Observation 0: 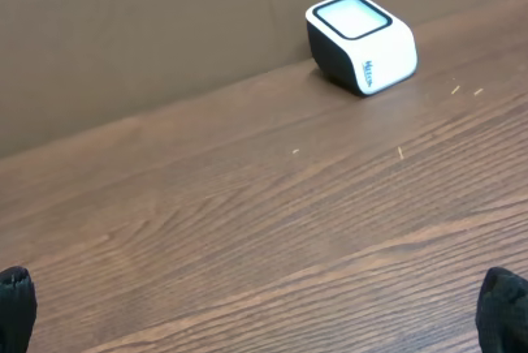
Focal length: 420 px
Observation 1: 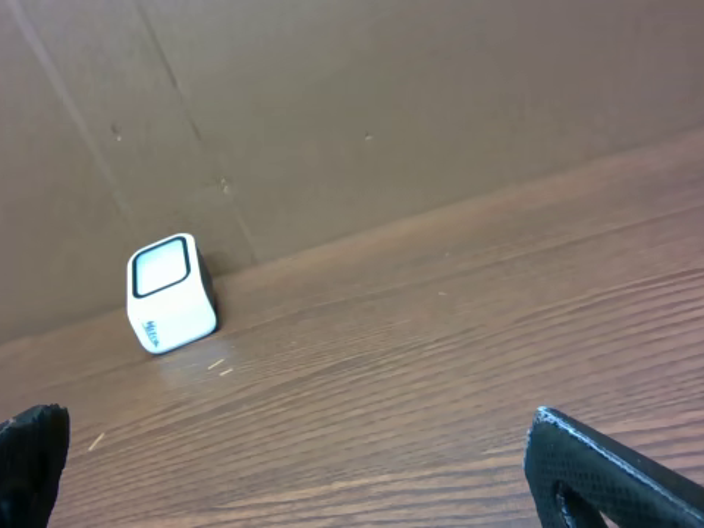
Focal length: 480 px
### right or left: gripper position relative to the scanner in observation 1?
Right

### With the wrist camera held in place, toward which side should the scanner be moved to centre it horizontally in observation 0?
Left

